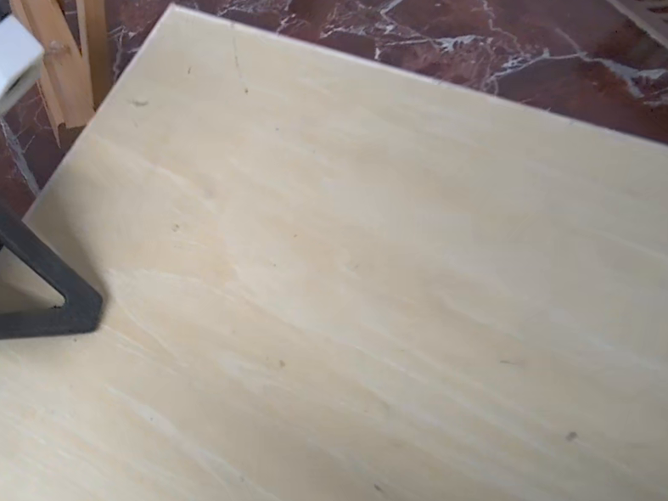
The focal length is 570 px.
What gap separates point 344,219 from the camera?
10.14 inches

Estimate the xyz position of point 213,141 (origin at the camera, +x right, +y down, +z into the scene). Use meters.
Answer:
(-0.053, -0.045, 0.255)

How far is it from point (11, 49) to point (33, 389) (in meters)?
0.134

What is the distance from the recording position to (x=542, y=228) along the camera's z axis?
26.1 cm

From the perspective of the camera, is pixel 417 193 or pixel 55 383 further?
pixel 417 193

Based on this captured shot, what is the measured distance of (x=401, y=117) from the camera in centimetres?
28.0

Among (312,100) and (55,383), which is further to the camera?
(312,100)

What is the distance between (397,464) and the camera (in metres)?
0.214

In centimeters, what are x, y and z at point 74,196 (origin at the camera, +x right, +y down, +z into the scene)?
(-11.3, -2.4, 23.7)

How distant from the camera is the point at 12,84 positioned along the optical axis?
0.730ft

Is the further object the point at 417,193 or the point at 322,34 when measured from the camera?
the point at 322,34

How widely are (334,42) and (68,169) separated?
0.742ft

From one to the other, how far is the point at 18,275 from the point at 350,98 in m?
0.165

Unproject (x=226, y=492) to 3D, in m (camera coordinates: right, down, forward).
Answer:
(-0.038, 0.081, 0.202)

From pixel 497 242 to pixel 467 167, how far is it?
33 mm

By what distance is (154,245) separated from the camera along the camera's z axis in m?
0.230

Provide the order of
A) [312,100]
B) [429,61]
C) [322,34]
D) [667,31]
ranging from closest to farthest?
[312,100] → [667,31] → [429,61] → [322,34]

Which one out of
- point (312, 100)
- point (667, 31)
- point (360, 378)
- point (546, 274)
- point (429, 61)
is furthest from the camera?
point (429, 61)

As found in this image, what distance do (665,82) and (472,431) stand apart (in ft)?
0.720

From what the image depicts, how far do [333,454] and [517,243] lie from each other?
0.105 metres

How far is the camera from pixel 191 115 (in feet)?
0.845

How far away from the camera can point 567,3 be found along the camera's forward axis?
39.8cm

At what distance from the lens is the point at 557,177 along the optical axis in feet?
0.891
